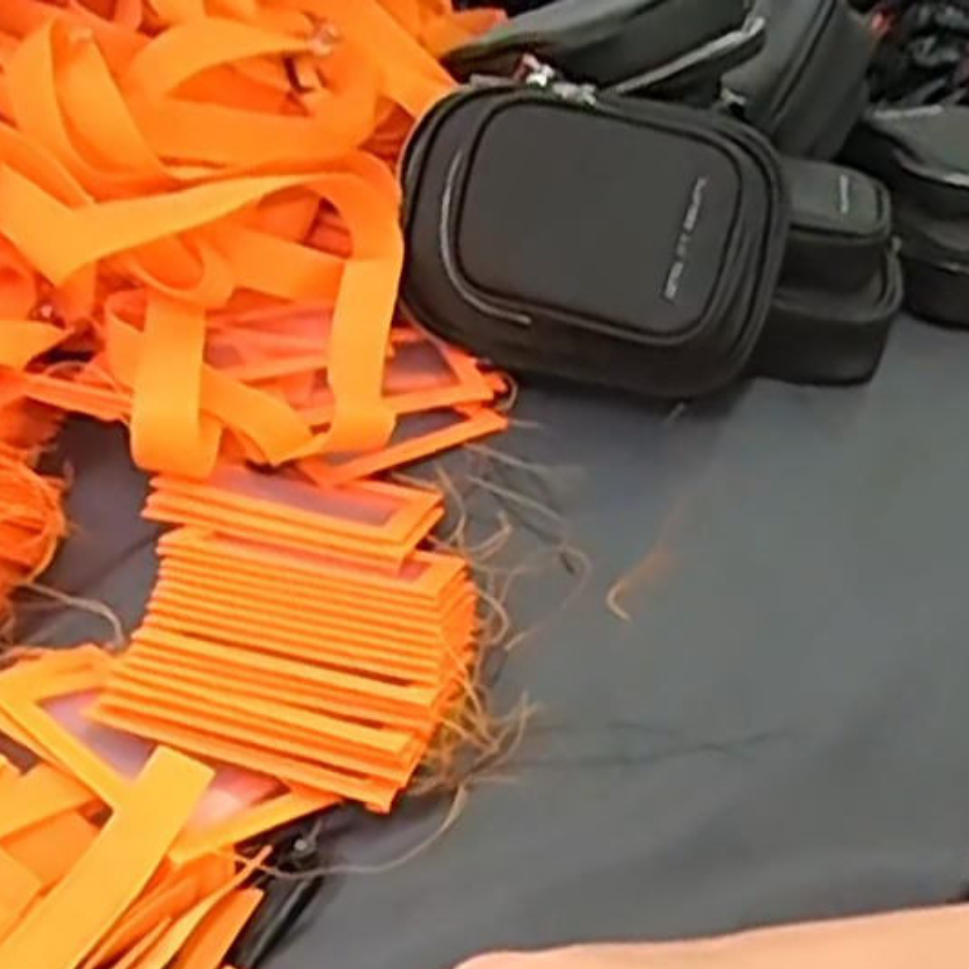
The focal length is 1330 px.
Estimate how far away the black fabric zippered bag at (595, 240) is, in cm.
61.6
